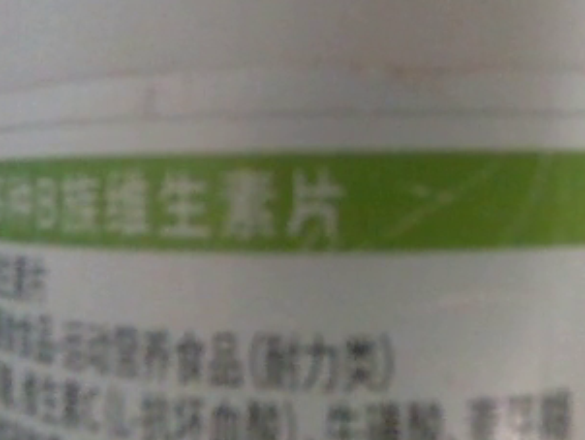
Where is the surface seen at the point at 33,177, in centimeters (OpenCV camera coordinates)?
(-1.7, -0.3, 5.1)

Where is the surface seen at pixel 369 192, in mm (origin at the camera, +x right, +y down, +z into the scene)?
(4, -2, 44)

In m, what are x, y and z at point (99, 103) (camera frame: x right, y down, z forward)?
(-0.012, -0.007, 0.049)

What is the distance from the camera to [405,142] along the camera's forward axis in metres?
0.04

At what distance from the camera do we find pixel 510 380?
4.4cm

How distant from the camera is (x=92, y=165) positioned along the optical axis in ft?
0.16

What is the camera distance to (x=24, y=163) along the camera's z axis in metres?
0.05

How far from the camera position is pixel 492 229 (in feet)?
0.14

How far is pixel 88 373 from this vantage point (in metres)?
0.05

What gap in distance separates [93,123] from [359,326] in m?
0.02

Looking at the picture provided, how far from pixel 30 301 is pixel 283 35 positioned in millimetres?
24

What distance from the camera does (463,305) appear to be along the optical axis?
4.4 centimetres

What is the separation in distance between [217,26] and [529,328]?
2.6cm

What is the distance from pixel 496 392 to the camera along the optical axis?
0.04 m

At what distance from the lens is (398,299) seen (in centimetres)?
4.4

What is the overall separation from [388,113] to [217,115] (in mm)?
10
